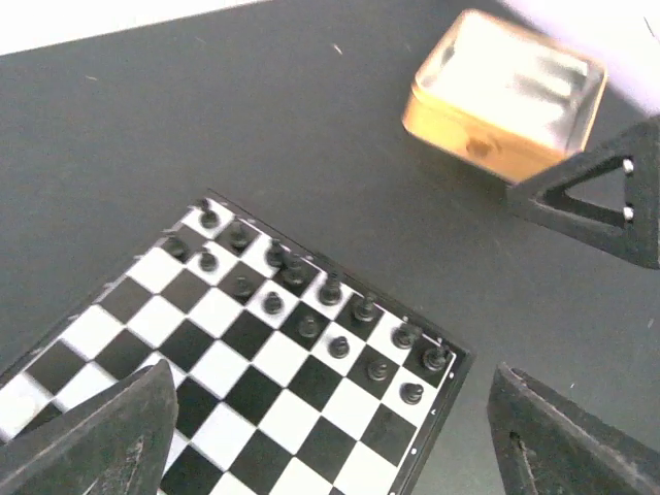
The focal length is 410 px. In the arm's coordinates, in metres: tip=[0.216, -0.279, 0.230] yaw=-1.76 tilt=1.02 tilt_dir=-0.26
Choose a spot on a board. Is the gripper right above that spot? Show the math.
Board: at (317, 387)
Going straight down, the gripper lands at: (297, 463)
Gap right in the picture ≈ 0.012 m
Gap up in the picture ≈ 0.051 m
Picture right, in the arm's axes = (cos(yaw), sin(yaw)) = (cos(-1.76), sin(-1.76)) = (-0.188, -0.982)
Picture up, in the arm's axes = (-sin(yaw), cos(yaw)) = (0.982, -0.188)
Move = gap right · picture right + gap up · picture up = 0.012 · (-0.188, -0.982) + 0.051 · (0.982, -0.188) = (0.048, -0.021) m
New position = tip + move = (0.216, -0.279) + (0.048, -0.021) = (0.264, -0.300) m
Length of the move = √(0.048² + (-0.021)²) = 0.052 m
Lined up (within 0.02 m)? 0.052 ≥ 0.02, so no
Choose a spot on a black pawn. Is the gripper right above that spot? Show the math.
Black pawn: at (410, 391)
Going straight down, the gripper lands at: (297, 463)
Gap right in the picture ≈ 0.080 m
Gap up in the picture ≈ 0.049 m
Picture right, in the arm's axes = (cos(yaw), sin(yaw)) = (cos(-1.76), sin(-1.76)) = (-0.188, -0.982)
Picture up, in the arm's axes = (-sin(yaw), cos(yaw)) = (0.982, -0.188)
Move = gap right · picture right + gap up · picture up = 0.080 · (-0.188, -0.982) + 0.049 · (0.982, -0.188) = (0.033, -0.088) m
New position = tip + move = (0.216, -0.279) + (0.033, -0.088) = (0.249, -0.367) m
Length of the move = √(0.033² + (-0.088)²) = 0.094 m
Lined up (within 0.02 m)? 0.094 ≥ 0.02, so no
